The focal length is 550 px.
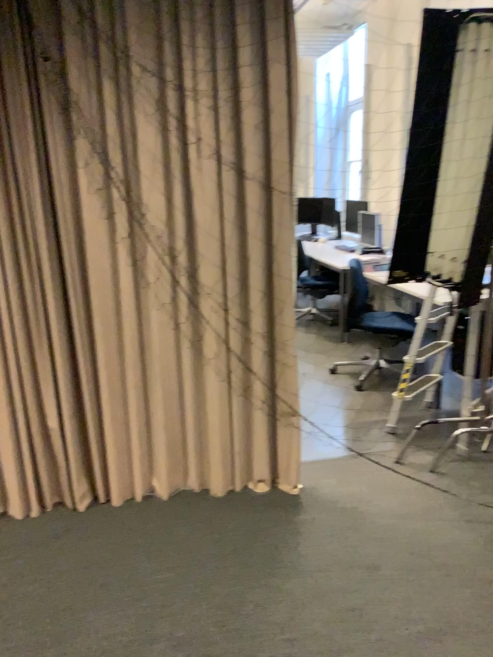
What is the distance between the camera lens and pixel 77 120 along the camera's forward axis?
7.47 feet

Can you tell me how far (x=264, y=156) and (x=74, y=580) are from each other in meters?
1.94

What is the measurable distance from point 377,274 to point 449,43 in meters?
2.23

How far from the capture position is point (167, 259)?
2.46 metres

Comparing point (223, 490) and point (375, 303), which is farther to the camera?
point (375, 303)

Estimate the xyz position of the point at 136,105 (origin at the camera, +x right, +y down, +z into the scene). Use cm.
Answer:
(-46, -91, 231)

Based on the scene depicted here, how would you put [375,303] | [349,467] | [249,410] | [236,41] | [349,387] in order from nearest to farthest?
[236,41] < [249,410] < [349,467] < [349,387] < [375,303]

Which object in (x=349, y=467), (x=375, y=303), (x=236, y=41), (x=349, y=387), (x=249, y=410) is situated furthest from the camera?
(x=375, y=303)

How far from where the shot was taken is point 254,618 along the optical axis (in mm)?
1949

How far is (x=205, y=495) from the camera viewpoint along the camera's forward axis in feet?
9.02

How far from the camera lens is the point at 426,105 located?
2639 millimetres

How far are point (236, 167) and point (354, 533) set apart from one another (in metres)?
1.71

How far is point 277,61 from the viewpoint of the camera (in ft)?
7.72

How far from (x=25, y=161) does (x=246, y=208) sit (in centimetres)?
96

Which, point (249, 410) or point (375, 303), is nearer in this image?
point (249, 410)

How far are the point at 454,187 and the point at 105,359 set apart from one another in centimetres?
187

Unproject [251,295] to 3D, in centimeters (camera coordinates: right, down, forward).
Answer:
(3, -12, 259)

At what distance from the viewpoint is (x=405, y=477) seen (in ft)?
9.25

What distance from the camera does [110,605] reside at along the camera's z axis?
204 centimetres

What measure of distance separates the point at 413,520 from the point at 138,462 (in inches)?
52.4

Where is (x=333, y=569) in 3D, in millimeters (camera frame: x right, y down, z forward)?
(353, 992, 2180)

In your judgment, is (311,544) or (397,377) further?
(397,377)

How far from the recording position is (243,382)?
2.69 m
